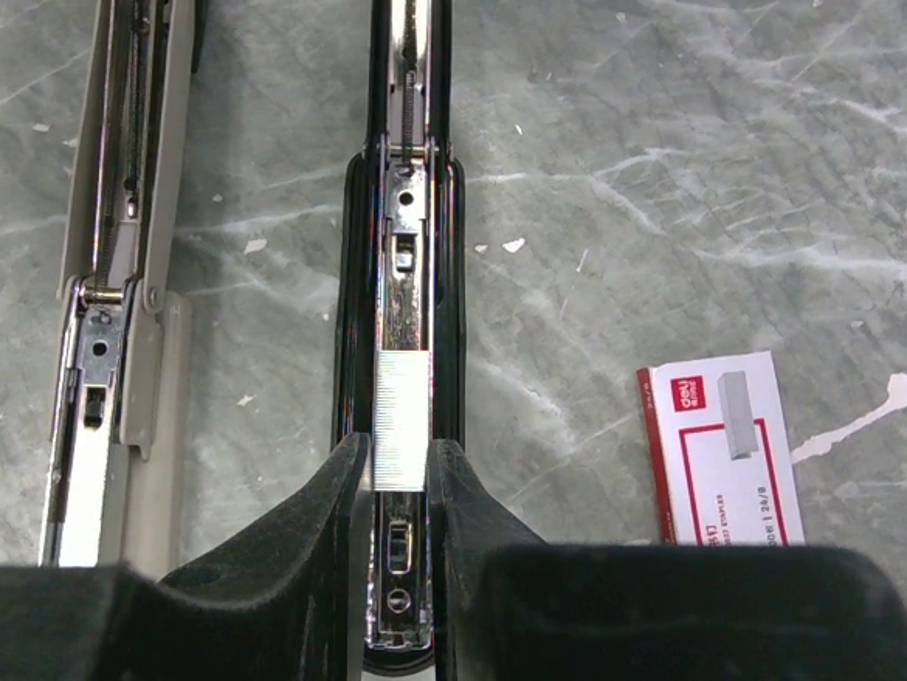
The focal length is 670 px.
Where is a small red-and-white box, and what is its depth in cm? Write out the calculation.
Location: (726, 492)
Edges: (653, 467), (787, 445)
Span in pixels = sqrt((787 - 653)^2 + (467 - 445)^2) = 136 px
True span: about 4.1 cm
Depth = focal length * true span / span in pixels = 670 * 4.1 / 136 = 20.2 cm
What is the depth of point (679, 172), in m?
0.222
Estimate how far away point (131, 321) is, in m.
0.181
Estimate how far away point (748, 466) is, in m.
0.200
